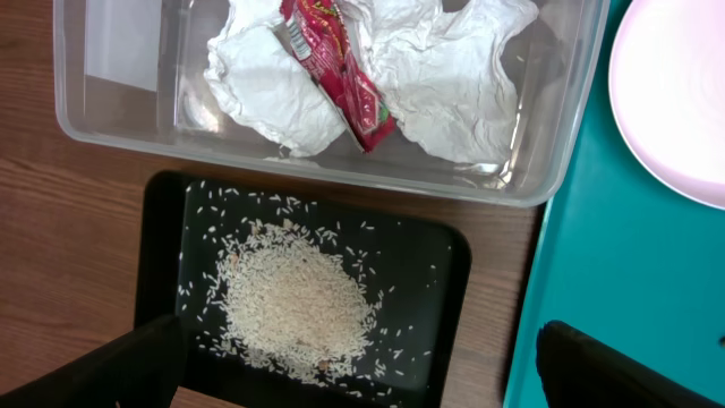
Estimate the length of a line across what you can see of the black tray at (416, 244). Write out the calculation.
Real size ≈ 27.5 cm
Opposite edges: (139, 275), (453, 337)
Apparent size = √((453 - 139)² + (337 - 275)²) = 320 px
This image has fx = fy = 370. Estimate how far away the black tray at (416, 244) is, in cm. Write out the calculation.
Distance = focal length × real size / apparent size = 370 × 27.5 / 320 = 31.8 cm
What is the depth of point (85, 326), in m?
0.390
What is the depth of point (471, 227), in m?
0.294
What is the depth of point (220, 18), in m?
0.311
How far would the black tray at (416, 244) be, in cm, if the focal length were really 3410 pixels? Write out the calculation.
Distance = focal length × real size / apparent size = 3410 × 27.5 / 320 = 293.0 cm
